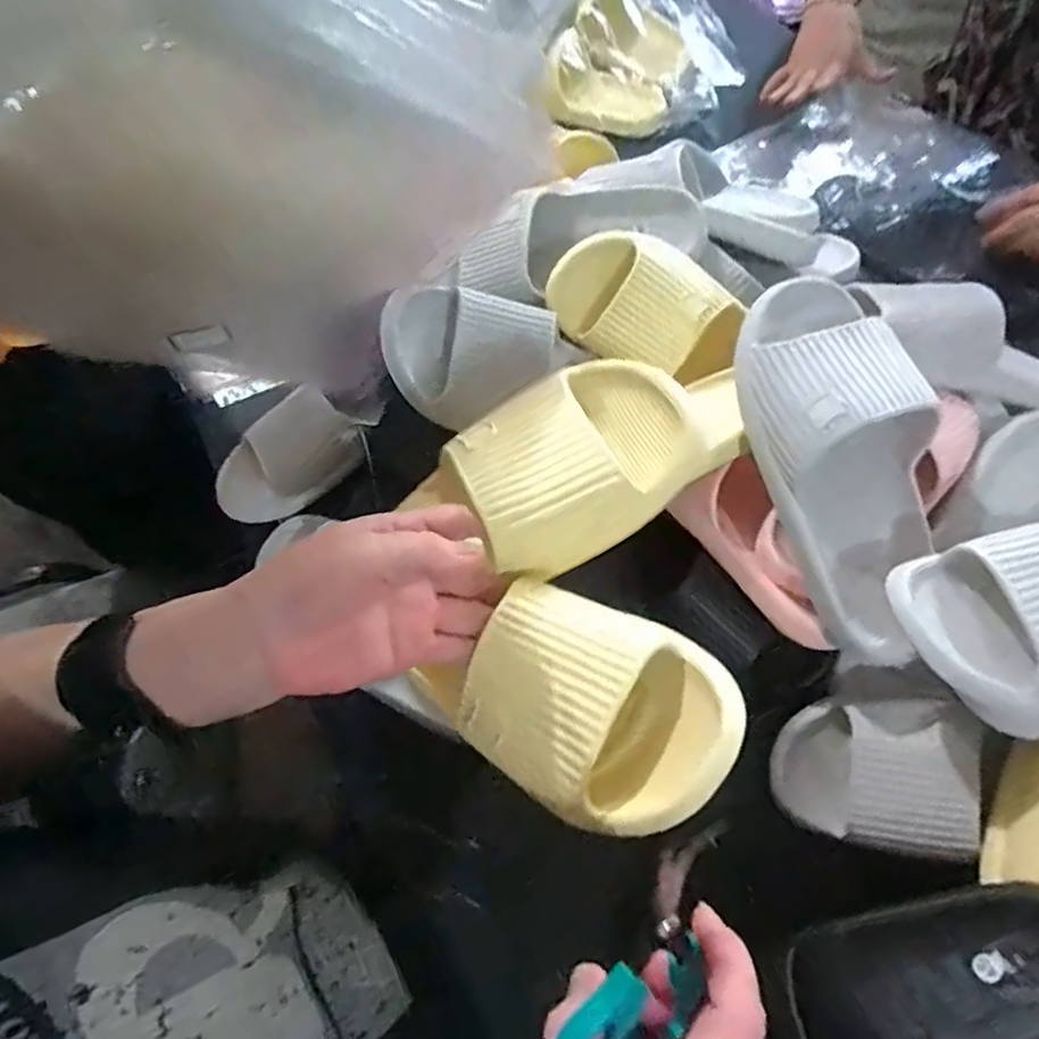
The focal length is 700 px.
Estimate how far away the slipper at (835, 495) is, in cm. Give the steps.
Edge pixels: (768, 289), (913, 660)
Physical size parallel to the image plane ≈ 26.8 cm
Size in pixels = sqrt((913 - 768)^2 + (660 - 289)^2) = 398 px
Distance = focal length * physical size / size in pixels = 700 * 26.8 / 398 = 47.1 cm
